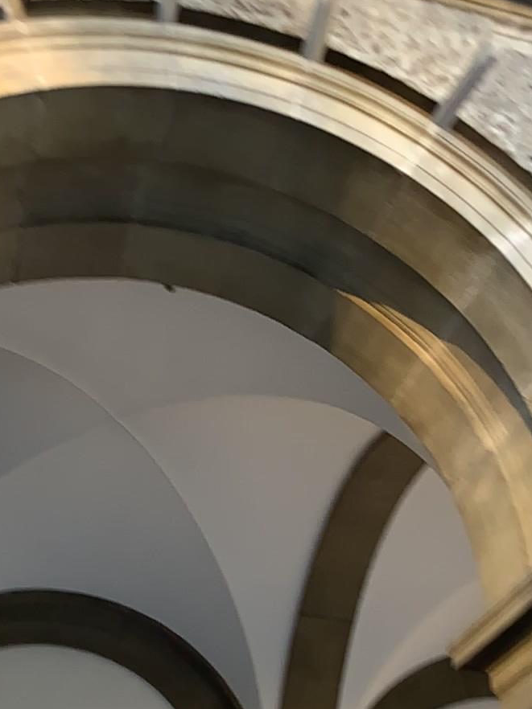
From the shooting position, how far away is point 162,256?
4.95 m

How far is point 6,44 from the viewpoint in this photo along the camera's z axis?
403 cm

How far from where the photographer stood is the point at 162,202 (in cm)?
469

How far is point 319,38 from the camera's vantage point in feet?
14.5

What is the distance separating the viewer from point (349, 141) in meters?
4.29

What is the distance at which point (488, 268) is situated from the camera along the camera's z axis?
4279 mm

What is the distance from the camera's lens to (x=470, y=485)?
4.73 metres

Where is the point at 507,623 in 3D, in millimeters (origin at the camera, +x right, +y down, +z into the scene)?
(843, 943, 4394)

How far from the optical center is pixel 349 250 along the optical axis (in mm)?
4679

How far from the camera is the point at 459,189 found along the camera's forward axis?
4.26m
